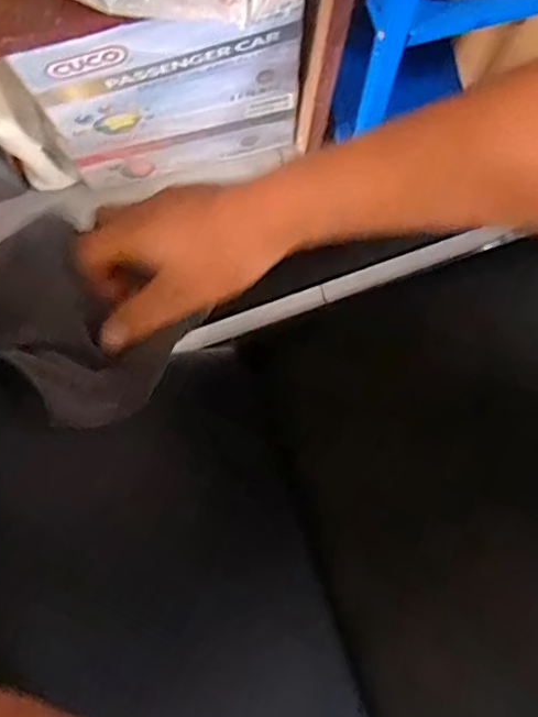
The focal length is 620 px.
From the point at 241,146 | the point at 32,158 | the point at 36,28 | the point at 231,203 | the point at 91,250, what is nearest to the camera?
the point at 231,203

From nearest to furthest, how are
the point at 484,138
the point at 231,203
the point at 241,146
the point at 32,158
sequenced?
1. the point at 484,138
2. the point at 231,203
3. the point at 32,158
4. the point at 241,146

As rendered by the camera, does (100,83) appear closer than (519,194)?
No

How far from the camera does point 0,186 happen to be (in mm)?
979

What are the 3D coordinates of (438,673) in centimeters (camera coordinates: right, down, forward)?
(16.3, 29.8, 65.7)

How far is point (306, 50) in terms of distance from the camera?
2.486 ft

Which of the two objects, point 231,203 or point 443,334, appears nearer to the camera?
point 231,203

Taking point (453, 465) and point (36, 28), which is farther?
point (453, 465)

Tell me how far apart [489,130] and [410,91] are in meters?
0.81

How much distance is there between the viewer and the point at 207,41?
2.174ft

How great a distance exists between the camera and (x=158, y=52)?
2.143 feet

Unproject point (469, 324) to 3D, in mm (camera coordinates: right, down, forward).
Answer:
(219, -41, 688)

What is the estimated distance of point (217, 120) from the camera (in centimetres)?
86.7

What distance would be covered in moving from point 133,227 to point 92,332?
0.07 m

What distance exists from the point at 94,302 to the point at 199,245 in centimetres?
7.8

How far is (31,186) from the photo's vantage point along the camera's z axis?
3.248 feet

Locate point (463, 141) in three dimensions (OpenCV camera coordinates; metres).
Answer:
(0.094, -0.106, 0.289)

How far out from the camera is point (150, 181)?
101.7cm

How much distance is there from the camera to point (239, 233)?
13.41 inches

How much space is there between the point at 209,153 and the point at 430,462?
0.60 meters

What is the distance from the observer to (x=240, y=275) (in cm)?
35.4

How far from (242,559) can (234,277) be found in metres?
0.42

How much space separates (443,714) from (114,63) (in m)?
0.74
